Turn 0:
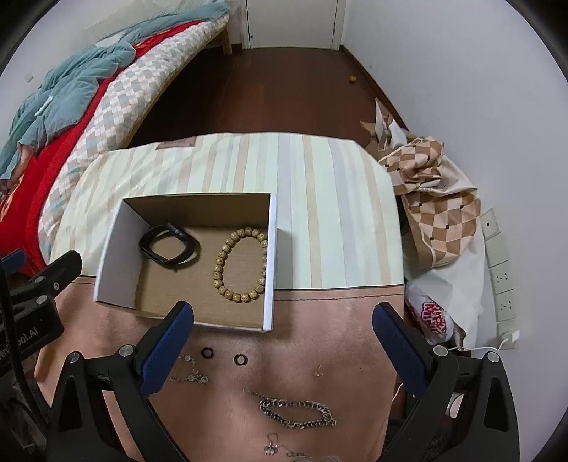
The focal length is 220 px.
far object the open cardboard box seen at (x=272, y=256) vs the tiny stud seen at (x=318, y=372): tiny stud
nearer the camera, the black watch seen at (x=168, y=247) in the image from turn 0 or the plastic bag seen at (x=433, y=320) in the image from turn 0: black watch
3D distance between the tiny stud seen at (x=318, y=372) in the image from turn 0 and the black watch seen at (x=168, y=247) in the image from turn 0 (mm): 227
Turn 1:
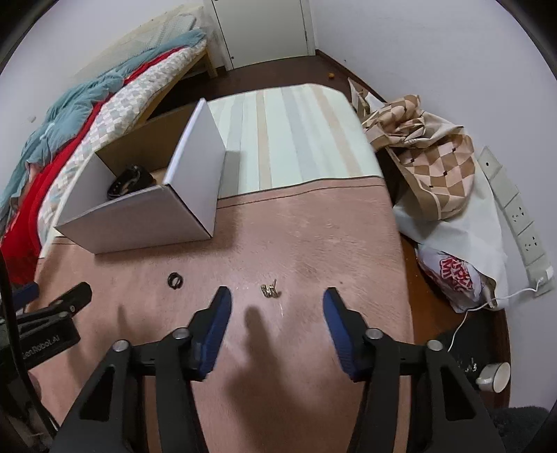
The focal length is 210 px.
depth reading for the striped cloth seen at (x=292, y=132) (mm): 224
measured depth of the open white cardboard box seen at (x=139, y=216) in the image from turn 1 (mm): 137
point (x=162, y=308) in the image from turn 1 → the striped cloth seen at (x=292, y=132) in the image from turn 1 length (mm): 221
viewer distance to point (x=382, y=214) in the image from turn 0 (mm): 262
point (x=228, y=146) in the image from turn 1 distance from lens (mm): 233
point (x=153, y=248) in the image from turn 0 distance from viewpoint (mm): 245
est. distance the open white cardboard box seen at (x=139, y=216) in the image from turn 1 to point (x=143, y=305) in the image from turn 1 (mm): 78
